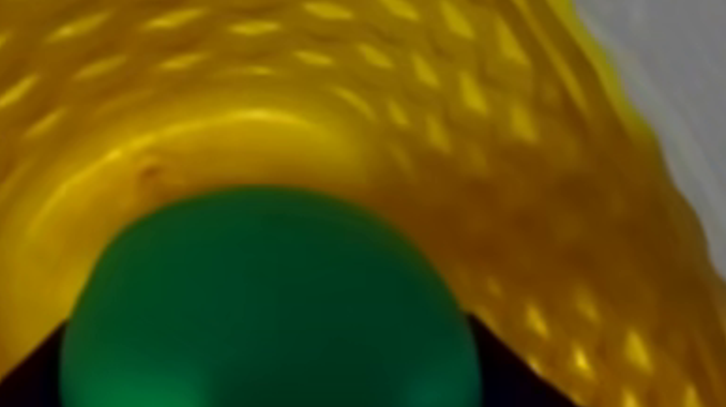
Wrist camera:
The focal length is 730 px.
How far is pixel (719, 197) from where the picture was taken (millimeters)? Somewhere near 245mm.
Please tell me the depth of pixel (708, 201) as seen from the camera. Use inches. Pixel (708, 201) sits about 9.6in away.
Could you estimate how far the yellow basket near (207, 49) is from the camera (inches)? About 8.2in.
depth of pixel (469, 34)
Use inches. 6.9in or so.
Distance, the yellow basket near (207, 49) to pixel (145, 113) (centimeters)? My estimate is 3.1cm.
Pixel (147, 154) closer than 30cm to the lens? Yep.
